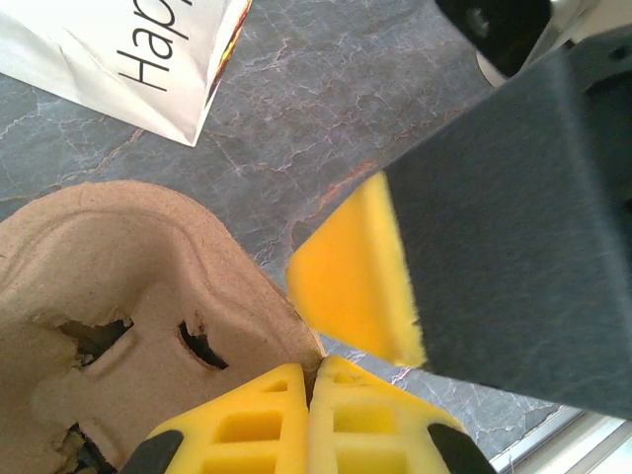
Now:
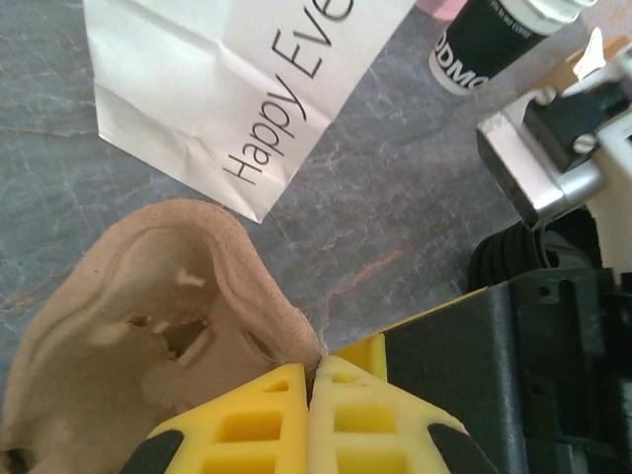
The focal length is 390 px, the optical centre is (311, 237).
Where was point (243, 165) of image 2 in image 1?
[141, 63]
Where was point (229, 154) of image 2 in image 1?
[118, 50]
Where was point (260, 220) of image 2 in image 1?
[193, 143]
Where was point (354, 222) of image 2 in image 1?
[314, 134]
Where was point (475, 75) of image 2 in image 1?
out of view
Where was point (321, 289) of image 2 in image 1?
[281, 218]
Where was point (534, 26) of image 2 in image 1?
out of view
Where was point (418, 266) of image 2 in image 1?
hidden
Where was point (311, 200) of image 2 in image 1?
[258, 112]
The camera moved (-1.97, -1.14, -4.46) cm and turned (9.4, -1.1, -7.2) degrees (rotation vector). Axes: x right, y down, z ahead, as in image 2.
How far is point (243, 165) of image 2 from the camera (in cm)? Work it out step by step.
In image 1: (141, 63)
Lens distortion: small
Without the rotation = (141, 63) rotated by (-9.4, 1.1, 7.2) degrees = (177, 118)
Parallax in x = 177 - 243 = -66 px
Pixels from centre = 177 - 311 = -134 px
Depth = (focal length * move right - pixels from centre * move ahead) / parallax = (390 * (-1.97) - (-134) * (-4.46)) / (-66) = (-768.3 - 597.64) / (-66) = -1365.94 / (-66) = 20.7 cm
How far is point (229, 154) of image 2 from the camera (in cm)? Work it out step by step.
In image 1: (118, 50)
Lens distortion: small
Without the rotation = (118, 50) rotated by (-9.4, 1.1, 7.2) degrees = (159, 105)
Parallax in x = 159 - 229 = -70 px
Pixels from centre = 159 - 311 = -152 px
Depth = (focal length * move right - pixels from centre * move ahead) / parallax = (390 * (-1.97) - (-152) * (-4.46)) / (-70) = (-768.3 - 677.92) / (-70) = -1446.22 / (-70) = 20.7 cm
